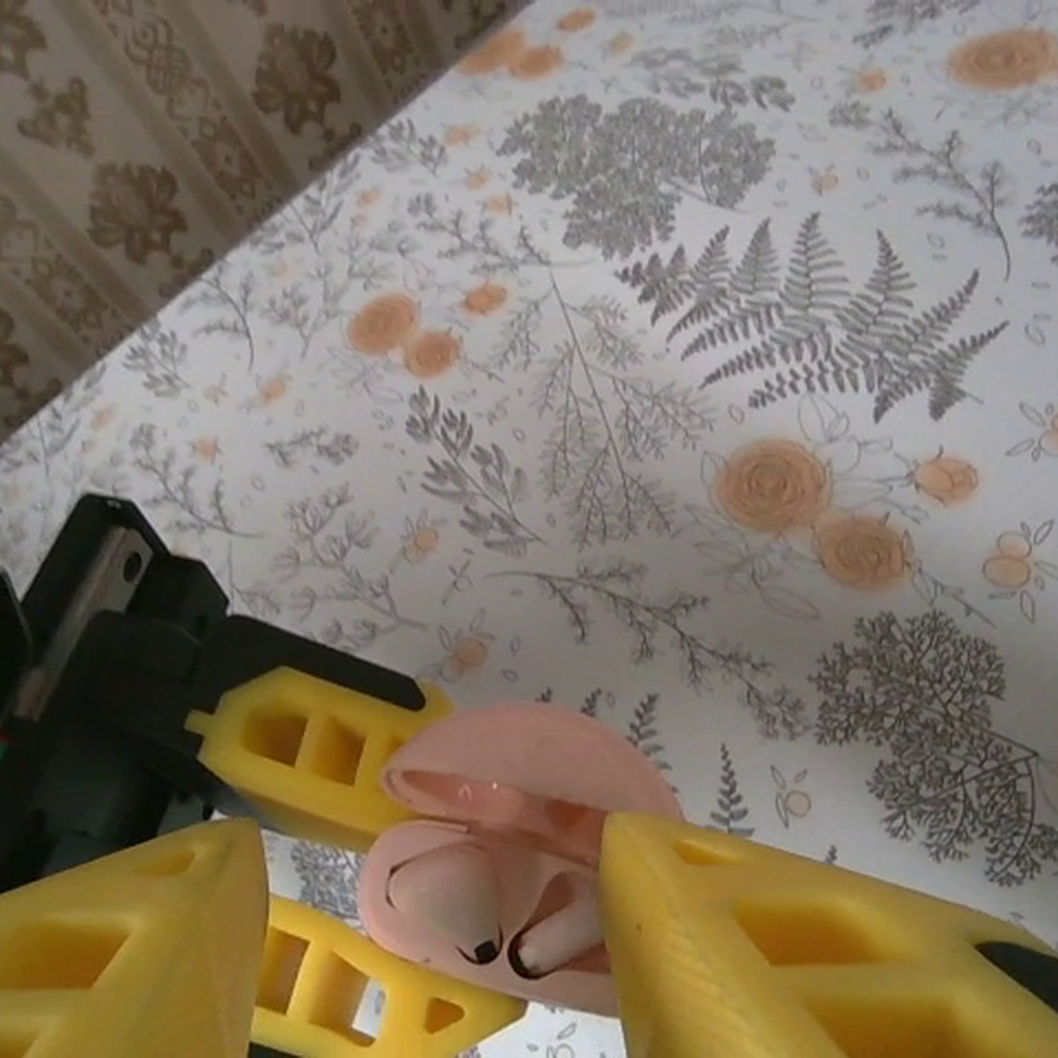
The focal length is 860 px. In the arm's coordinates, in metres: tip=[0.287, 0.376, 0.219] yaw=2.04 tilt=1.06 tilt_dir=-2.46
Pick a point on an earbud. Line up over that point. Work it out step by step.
Earbud: pixel (448, 887)
Going straight down, the gripper lands at: (537, 918)
Offset right in the picture ~ -0.011 m
Offset up in the picture ~ 0.005 m
Picture right, in the arm's axes = (cos(yaw), sin(yaw)) = (cos(2.04), sin(2.04)) = (-0.452, 0.892)
Picture up, in the arm's axes = (-sin(yaw), cos(yaw)) = (-0.892, -0.452)
Move = offset right * picture right + offset up * picture up = -0.011 * (-0.452, 0.892) + 0.005 * (-0.892, -0.452) = (0.001, -0.012) m
New position = tip + move = (0.287, 0.376) + (0.001, -0.012) = (0.288, 0.364) m
Distance to move = sqrt(0.001**2 + (-0.012)**2) = 0.012 m
Lined up before moving (within 0.02 m)? 0.012 < 0.02, so yes
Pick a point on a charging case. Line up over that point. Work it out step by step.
Charging case: pixel (521, 781)
Going straight down, the gripper lands at: (537, 918)
Offset right in the picture ~ 0.003 m
Offset up in the picture ~ 0.017 m
Picture right, in the arm's axes = (cos(yaw), sin(yaw)) = (cos(2.04), sin(2.04)) = (-0.452, 0.892)
Picture up, in the arm's axes = (-sin(yaw), cos(yaw)) = (-0.892, -0.452)
Move = offset right * picture right + offset up * picture up = 0.003 * (-0.452, 0.892) + 0.017 * (-0.892, -0.452) = (-0.017, -0.005) m
New position = tip + move = (0.287, 0.376) + (-0.017, -0.005) = (0.270, 0.371) m
Distance to move = sqrt((-0.017)**2 + (-0.005)**2) = 0.018 m
Lined up before moving (within 0.02 m)? 0.018 < 0.02, so yes
